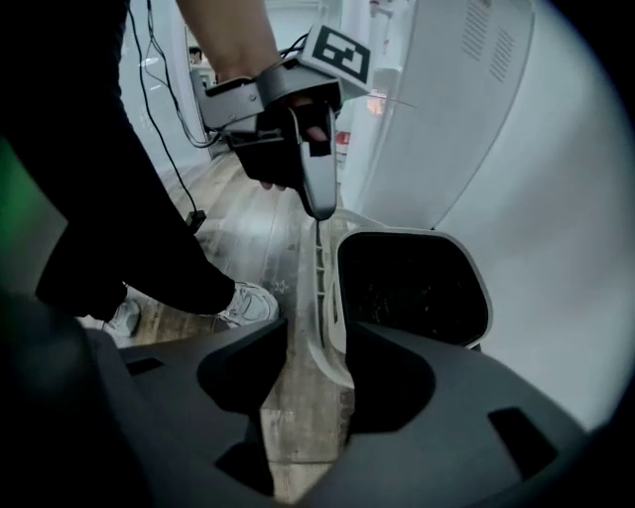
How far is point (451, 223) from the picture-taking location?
1.196 ft

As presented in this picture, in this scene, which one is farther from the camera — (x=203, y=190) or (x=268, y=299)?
(x=203, y=190)

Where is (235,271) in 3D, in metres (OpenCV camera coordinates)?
(-0.242, 0.058, 0.416)

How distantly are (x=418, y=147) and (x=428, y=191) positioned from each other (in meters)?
0.132

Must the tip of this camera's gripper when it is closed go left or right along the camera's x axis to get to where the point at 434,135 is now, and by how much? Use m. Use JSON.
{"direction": "right", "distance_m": 0.241}

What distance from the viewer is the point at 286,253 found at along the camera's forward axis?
0.464m

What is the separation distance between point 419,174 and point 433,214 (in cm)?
16.8

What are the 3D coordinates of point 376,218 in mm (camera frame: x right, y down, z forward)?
(174, -97, 414)

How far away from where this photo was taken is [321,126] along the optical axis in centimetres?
10.3

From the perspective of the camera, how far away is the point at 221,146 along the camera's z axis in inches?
42.28

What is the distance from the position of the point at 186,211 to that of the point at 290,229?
0.525m

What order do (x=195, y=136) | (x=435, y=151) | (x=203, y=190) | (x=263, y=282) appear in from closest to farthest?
(x=435, y=151) → (x=263, y=282) → (x=203, y=190) → (x=195, y=136)

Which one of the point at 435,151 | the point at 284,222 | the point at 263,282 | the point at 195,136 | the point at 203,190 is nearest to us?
the point at 435,151

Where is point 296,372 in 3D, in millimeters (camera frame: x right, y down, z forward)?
(-46, 273, 284)

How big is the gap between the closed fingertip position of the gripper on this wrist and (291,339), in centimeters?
27.5

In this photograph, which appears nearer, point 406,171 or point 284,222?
point 406,171

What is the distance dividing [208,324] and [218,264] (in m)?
0.186

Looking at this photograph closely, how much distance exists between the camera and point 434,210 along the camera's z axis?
1.219ft

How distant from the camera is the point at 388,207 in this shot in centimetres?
37.8

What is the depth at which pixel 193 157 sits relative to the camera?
0.839 m

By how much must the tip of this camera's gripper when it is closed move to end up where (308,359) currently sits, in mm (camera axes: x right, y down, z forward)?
(-13, 195, 196)

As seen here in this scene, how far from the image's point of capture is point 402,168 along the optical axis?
280 mm

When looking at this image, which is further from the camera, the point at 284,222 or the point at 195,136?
the point at 195,136

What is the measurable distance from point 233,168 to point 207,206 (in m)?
0.383

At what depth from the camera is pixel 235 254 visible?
44.8 cm

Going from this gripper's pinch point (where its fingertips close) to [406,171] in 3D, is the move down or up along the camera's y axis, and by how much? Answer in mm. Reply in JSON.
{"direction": "up", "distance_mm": 235}

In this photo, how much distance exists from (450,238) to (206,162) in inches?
55.48
